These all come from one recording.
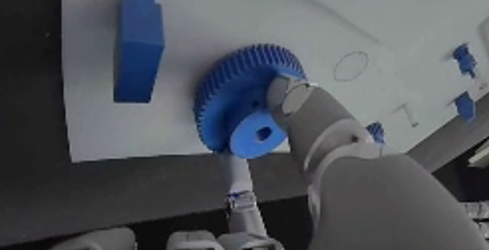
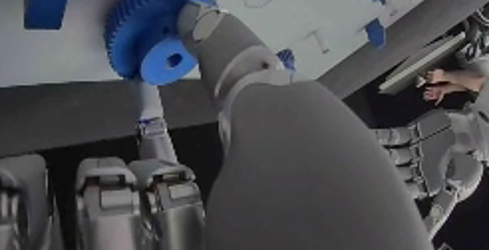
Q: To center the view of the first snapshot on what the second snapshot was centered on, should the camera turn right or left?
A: right
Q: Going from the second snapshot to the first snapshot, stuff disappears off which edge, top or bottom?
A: bottom
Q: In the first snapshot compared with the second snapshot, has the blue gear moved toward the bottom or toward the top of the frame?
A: toward the bottom
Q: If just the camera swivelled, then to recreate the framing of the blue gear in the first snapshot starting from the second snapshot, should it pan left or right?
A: left
